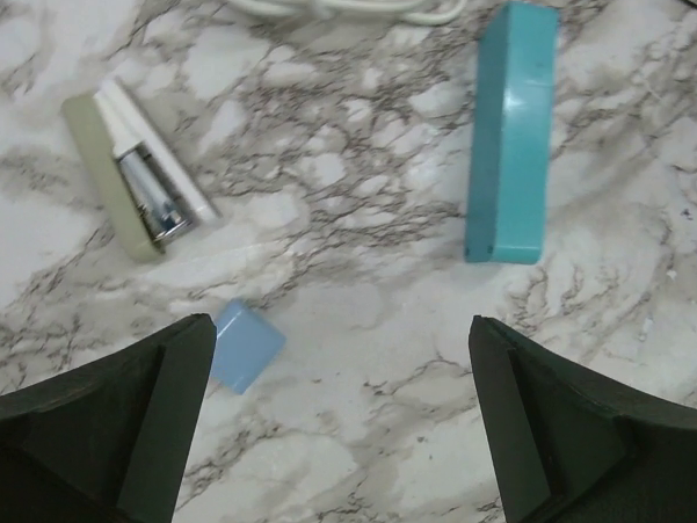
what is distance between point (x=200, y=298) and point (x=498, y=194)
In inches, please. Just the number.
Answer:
7.7
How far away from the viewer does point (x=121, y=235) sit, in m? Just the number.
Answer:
0.264
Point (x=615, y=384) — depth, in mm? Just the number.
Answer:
87
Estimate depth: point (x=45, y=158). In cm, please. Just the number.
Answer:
28.8
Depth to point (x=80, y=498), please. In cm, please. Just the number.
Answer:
7.8
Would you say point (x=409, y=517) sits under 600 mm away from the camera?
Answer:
Yes
